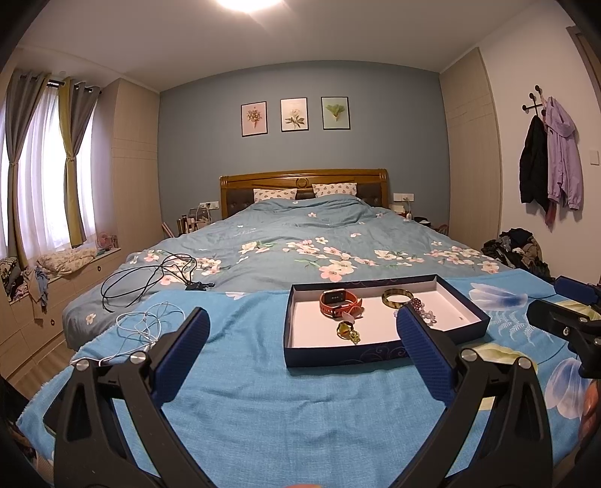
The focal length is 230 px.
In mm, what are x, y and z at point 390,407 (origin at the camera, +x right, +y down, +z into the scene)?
(89, 168, 178)

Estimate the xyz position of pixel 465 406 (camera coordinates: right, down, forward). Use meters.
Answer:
(0.045, 0.046, 0.039)

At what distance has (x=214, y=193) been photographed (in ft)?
8.299

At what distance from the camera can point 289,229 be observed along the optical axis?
1242mm

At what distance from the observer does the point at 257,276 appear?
665 millimetres

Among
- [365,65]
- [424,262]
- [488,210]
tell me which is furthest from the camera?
[365,65]

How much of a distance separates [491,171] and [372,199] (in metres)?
1.294

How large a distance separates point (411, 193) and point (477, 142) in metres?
1.000

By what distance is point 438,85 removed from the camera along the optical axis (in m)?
2.000

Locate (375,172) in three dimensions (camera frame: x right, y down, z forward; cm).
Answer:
(78.2, -75.0, 231.5)

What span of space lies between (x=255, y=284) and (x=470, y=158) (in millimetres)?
2438

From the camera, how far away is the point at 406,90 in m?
2.075

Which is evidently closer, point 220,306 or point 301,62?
point 220,306

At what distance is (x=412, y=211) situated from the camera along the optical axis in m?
2.451

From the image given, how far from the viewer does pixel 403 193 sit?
240.3 cm

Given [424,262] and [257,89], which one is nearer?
[424,262]

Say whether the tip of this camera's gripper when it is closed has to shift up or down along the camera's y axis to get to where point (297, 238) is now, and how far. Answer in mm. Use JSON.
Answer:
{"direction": "up", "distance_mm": 53}

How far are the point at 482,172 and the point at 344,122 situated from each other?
1548 millimetres

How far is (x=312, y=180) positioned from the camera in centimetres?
233.8

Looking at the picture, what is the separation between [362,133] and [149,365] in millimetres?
2622

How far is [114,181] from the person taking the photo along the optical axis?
1761 millimetres

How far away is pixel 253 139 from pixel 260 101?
17.98 inches

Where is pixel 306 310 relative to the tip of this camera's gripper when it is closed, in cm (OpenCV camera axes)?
(0.6, 8.4, 25.8)

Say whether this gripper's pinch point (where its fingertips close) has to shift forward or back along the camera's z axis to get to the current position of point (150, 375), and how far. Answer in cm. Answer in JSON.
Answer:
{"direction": "back", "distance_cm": 7.5}

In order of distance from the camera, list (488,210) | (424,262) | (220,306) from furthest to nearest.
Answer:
(488,210), (424,262), (220,306)

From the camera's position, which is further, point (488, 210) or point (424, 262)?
point (488, 210)

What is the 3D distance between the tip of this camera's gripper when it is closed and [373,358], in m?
0.182
